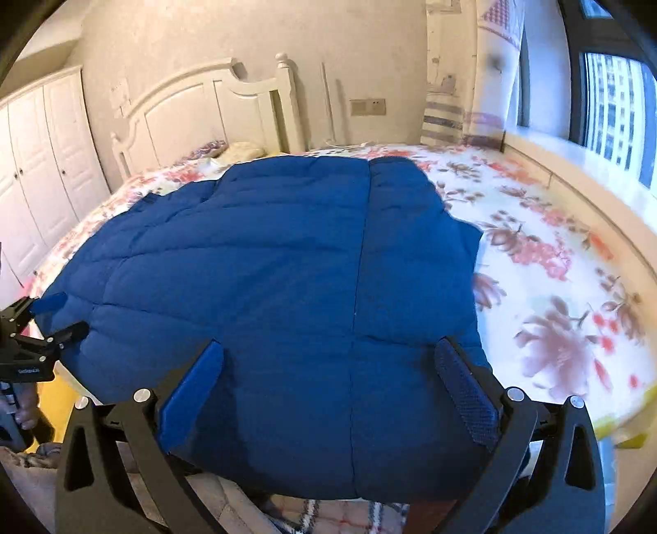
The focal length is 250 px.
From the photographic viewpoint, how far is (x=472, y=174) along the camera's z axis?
0.379 metres

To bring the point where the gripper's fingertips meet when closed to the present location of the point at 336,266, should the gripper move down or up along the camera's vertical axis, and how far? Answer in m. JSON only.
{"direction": "up", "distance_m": 0.039}

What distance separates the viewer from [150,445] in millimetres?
42

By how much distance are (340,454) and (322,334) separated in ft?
0.184

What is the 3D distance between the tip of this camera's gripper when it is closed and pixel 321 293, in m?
0.026

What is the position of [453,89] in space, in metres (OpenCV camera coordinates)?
(0.459, -0.674, 0.680)

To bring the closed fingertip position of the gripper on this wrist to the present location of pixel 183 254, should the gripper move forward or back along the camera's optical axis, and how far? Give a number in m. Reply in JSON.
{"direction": "forward", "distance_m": 0.033}

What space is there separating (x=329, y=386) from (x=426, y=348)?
4.8 centimetres

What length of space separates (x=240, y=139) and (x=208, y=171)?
78.3 cm

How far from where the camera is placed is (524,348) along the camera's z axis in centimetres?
13.7

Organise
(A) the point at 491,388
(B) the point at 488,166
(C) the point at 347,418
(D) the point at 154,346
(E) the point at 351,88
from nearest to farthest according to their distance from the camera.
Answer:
(A) the point at 491,388 < (C) the point at 347,418 < (D) the point at 154,346 < (B) the point at 488,166 < (E) the point at 351,88

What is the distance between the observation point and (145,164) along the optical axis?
1.392 m

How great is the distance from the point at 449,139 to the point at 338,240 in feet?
3.033

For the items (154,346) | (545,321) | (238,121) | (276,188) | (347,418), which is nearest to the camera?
(347,418)

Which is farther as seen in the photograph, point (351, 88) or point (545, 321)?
point (351, 88)

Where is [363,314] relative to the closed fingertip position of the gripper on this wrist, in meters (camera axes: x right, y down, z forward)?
(0.016, -0.015, -0.008)

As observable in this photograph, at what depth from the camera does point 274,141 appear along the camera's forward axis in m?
1.230

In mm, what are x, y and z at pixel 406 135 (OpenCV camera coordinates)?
(394, -693, 1129)

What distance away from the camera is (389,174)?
0.807 ft

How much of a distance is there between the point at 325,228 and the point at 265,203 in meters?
0.069

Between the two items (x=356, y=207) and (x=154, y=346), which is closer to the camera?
(x=154, y=346)

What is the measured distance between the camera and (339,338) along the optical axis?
0.378 ft

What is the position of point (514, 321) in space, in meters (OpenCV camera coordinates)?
(0.144, 0.039, 0.157)

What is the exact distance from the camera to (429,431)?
83 millimetres

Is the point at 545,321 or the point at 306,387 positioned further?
the point at 545,321

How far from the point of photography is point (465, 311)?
119 millimetres

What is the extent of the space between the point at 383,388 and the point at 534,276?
0.200 meters
